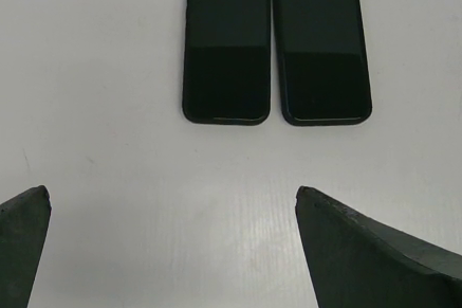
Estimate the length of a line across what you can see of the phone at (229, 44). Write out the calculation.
Physical size ≈ 7.5 cm
Edge pixels: (185, 44), (270, 44)
Size in pixels = 270 - 185 = 85 px
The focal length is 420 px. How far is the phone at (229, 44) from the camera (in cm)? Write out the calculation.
Depth = focal length × physical size / size in pixels = 420 × 7.5 / 85 = 37.1 cm
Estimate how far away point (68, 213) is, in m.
0.35
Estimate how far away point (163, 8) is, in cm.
38.4
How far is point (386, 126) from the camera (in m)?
0.36
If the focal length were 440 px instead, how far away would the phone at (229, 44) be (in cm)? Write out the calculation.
Depth = focal length × physical size / size in pixels = 440 × 7.5 / 85 = 38.8 cm
